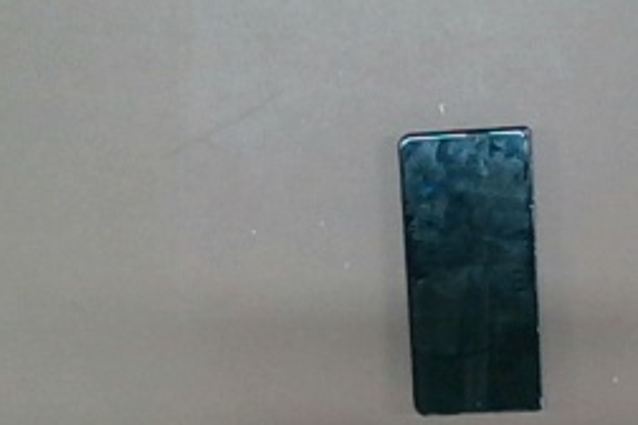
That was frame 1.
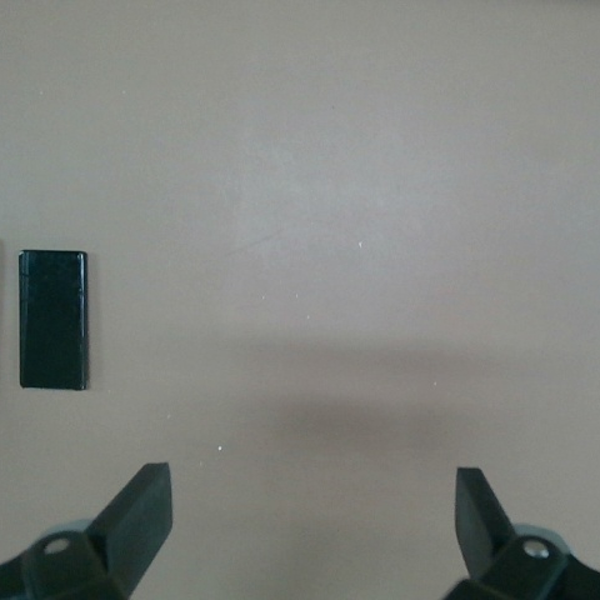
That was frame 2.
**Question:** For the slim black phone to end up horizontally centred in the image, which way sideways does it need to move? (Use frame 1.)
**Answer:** left

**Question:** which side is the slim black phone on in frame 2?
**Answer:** left

